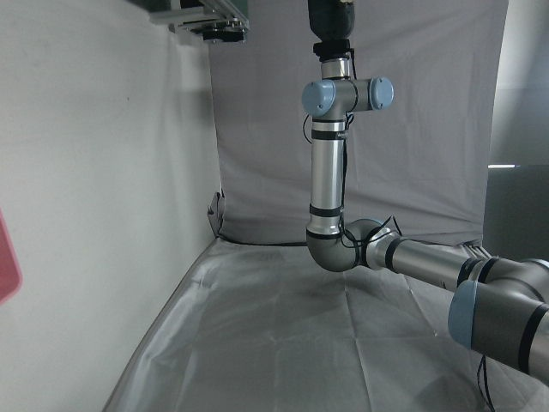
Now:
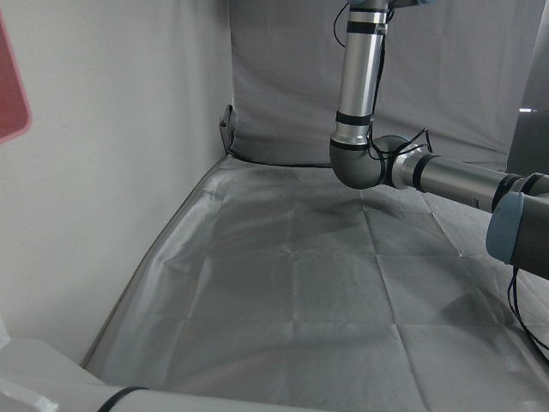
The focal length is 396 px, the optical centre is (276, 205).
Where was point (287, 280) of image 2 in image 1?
[269, 371]
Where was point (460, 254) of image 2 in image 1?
[435, 333]
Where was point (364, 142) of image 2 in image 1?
[337, 231]
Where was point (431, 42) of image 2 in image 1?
[397, 128]
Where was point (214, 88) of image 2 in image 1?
[200, 181]
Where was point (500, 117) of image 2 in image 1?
[469, 190]
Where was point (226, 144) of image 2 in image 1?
[214, 229]
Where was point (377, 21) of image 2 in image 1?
[336, 129]
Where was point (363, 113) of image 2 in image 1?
[333, 206]
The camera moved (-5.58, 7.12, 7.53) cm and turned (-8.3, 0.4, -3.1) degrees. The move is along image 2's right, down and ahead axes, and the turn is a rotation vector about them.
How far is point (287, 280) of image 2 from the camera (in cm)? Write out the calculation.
Same point in image 1: (269, 371)
Lens distortion: small
Without the rotation = (269, 371) rotated by (8.3, -0.4, 3.1) degrees = (260, 306)
Disparity in x = 260 - 287 = -27 px
Pixels from centre = 260 - 276 = -16 px
Depth = (focal length * move right - pixels from centre * move ahead) / disparity = (396 * (-5.58) - (-16) * 7.53) / (-27) = (-2209.68 - (-120.48)) / (-27) = -2089.2 / (-27) = 77.4 cm
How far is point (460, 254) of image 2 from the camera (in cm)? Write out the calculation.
Same point in image 1: (435, 333)
Lens distortion: small
Without the rotation = (435, 333) rotated by (8.3, -0.4, 3.1) degrees = (421, 280)
Disparity in x = 421 - 460 = -39 px
Pixels from centre = 421 - 276 = 145 px
Depth = (focal length * move right - pixels from centre * move ahead) / disparity = (396 * (-5.58) - 145 * 7.53) / (-39) = (-2209.68 - 1091.85) / (-39) = -3301.53 / (-39) = 84.7 cm
